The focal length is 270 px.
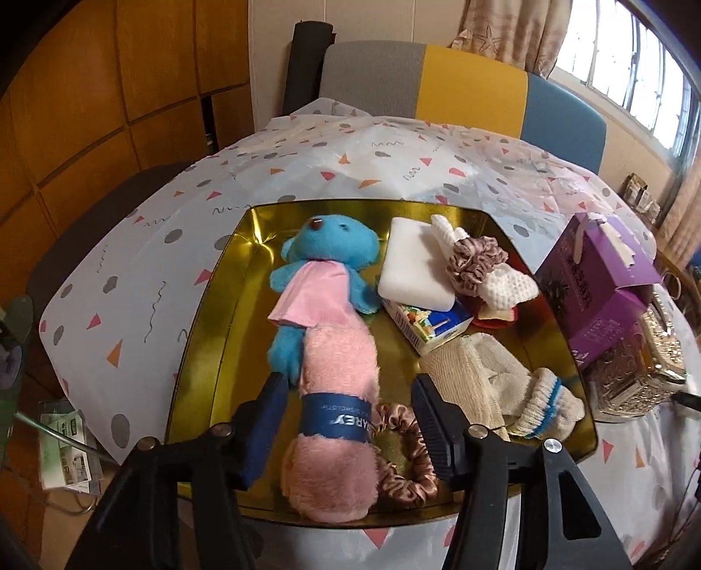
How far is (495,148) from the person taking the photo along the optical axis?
628 mm

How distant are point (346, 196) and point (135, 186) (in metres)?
0.587

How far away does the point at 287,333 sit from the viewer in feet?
0.631

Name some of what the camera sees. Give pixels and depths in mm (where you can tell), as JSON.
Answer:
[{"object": "gold tray", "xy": [210, 333], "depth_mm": 186}, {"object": "pink fleece dishcloth roll", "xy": [340, 421], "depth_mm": 138}, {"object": "satin scrunchie", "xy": [405, 456], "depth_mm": 157}, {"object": "blue plush bear", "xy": [324, 271], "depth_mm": 204}, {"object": "white sponge block", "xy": [414, 267], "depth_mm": 198}, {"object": "purple box", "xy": [600, 284]}]

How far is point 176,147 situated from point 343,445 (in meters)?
1.157

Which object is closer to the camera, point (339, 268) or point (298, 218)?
point (339, 268)

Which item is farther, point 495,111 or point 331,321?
point 495,111

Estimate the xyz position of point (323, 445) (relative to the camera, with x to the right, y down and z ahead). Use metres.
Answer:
(-0.013, 0.073, 0.128)

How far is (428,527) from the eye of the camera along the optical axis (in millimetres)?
127

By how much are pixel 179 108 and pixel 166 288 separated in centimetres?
96.9

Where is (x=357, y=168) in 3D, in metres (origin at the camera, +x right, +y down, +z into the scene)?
(0.015, -0.234, 0.415)

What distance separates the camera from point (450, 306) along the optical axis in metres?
0.189

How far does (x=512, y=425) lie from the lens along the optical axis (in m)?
0.146

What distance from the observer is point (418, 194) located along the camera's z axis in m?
0.378

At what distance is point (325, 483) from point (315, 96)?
1178 millimetres

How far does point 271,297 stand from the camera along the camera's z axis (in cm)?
24.7

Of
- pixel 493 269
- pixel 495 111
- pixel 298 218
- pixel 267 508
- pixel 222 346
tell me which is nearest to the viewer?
pixel 267 508

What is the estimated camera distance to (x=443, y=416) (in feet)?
0.267
